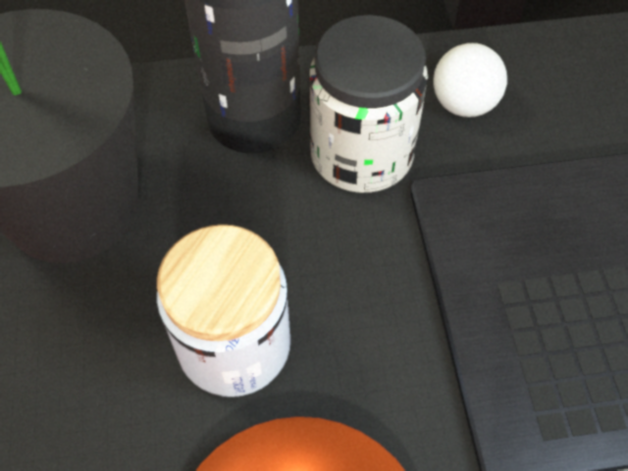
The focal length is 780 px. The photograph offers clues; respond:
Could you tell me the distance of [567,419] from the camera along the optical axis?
496 millimetres

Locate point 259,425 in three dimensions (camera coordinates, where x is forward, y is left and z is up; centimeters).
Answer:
(49.0, 3.4, -11.9)

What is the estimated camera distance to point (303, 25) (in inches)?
73.37

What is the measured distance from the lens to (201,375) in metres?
0.49

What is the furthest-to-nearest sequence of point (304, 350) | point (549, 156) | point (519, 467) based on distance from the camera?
point (549, 156), point (304, 350), point (519, 467)

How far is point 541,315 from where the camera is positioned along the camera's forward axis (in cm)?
53.2

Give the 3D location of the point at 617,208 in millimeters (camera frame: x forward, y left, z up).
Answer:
(577, -224, 20)

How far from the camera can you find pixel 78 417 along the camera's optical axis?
1.673 ft

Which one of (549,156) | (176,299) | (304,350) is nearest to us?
(176,299)

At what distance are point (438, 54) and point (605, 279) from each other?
245 mm

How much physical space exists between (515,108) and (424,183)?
0.12m

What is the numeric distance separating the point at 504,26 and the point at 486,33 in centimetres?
2.0

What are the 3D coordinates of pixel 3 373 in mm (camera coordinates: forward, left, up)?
(526, 208, -93)

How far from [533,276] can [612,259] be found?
0.196 feet

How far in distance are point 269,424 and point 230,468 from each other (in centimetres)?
3.6

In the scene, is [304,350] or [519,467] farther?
[304,350]

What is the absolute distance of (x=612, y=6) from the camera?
1.89 meters

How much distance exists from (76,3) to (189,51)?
33.0 centimetres

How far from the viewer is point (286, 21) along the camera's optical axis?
0.52 meters

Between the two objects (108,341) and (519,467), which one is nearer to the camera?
(519,467)

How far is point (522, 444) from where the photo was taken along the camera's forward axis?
0.49 metres

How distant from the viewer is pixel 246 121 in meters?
0.58

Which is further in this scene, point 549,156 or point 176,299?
point 549,156
